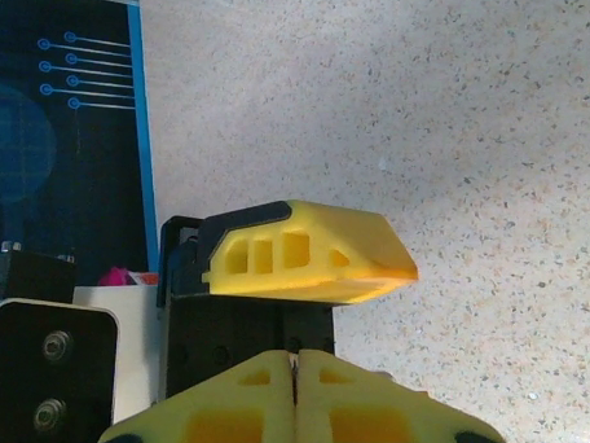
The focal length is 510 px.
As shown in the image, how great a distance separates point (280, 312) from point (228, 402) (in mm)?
118

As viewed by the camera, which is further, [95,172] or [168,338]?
[95,172]

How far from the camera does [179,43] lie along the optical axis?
0.655 m

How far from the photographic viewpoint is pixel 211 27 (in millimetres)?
578

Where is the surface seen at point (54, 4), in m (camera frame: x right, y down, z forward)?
(-0.380, -0.343, 0.772)

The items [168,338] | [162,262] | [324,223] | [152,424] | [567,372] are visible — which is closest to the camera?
[152,424]

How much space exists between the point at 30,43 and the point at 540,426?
0.802 metres

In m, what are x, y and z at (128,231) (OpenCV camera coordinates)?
(-0.260, 0.015, 0.790)

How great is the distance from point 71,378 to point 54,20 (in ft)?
2.578

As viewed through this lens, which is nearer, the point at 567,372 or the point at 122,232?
the point at 567,372

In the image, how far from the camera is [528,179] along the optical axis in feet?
0.922

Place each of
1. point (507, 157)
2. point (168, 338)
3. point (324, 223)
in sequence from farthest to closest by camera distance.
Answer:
point (507, 157), point (168, 338), point (324, 223)

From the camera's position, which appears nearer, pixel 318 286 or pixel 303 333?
pixel 318 286

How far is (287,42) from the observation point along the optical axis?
1.501 feet

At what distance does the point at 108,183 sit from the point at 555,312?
0.676 metres

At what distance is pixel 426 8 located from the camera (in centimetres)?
33.1

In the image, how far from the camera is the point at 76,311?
0.150 meters

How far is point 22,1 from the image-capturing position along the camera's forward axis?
29.27 inches

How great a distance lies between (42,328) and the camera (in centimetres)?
14.0

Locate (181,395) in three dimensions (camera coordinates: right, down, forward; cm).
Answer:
(-1.7, 2.5, 7.5)

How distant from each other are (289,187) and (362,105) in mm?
115

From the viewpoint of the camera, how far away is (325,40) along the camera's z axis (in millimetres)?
415

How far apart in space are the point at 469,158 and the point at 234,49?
0.321m
